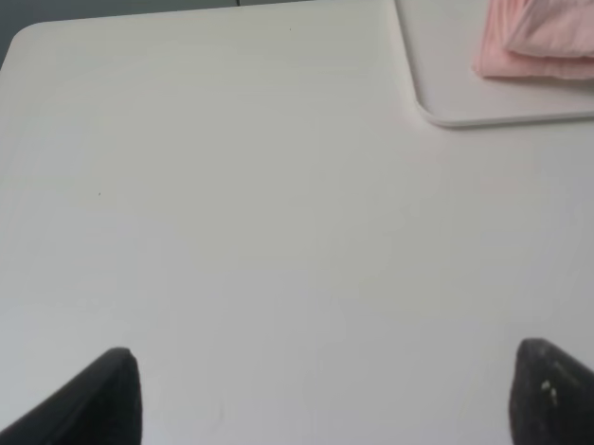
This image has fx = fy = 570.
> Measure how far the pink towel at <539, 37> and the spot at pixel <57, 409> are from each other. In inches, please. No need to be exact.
20 in or so.
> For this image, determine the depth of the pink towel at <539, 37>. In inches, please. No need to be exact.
It's roughly 19 in from the lens.
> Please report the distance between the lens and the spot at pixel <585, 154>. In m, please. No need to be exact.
The spot at pixel <585, 154> sits about 0.50 m away.
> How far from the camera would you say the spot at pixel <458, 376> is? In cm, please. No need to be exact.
Around 38 cm.
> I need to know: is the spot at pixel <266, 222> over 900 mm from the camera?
no
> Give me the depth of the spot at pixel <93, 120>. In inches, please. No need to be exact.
Its depth is about 21 in.
